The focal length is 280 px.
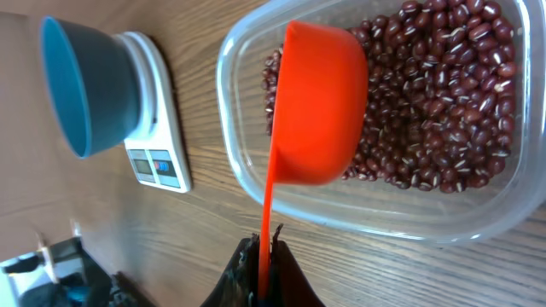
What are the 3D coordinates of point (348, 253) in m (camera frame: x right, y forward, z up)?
(0.064, 0.227, -0.084)

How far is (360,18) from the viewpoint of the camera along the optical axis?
15.1cm

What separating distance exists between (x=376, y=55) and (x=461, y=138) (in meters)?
0.06

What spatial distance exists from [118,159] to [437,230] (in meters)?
0.56

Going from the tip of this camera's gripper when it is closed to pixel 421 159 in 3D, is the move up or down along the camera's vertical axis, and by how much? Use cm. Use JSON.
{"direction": "up", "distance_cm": 3.1}

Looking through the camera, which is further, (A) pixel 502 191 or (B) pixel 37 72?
(B) pixel 37 72

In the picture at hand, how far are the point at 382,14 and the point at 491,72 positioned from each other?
0.193ft

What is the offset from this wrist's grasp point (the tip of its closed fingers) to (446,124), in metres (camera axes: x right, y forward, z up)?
(0.084, 0.037, 0.048)

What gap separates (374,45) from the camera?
0.15 m

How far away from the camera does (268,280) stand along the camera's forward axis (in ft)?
0.23

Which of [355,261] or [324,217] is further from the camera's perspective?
[355,261]

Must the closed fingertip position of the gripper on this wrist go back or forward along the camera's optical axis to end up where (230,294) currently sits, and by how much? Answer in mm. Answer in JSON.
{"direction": "back", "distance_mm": 36}

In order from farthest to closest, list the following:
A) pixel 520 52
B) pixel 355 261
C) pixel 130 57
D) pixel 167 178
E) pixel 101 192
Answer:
1. pixel 101 192
2. pixel 167 178
3. pixel 130 57
4. pixel 355 261
5. pixel 520 52

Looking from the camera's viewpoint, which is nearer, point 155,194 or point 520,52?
point 520,52

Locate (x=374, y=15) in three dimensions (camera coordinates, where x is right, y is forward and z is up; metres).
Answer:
(0.056, 0.146, 0.073)

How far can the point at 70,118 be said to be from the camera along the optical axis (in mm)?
393

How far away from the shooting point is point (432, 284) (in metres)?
0.19

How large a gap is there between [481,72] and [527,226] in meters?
0.09

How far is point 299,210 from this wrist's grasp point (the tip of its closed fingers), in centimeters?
6.6

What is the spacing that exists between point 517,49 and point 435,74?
3.0cm

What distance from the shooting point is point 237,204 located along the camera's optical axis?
0.32m

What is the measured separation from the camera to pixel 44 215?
0.97 m

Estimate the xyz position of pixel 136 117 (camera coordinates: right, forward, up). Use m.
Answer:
(-0.166, 0.341, 0.043)

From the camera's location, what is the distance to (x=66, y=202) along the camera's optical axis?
1.01 m

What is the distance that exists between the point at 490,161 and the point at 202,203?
0.32 meters

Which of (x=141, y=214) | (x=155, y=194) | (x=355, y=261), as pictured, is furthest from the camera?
(x=141, y=214)

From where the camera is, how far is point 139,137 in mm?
374
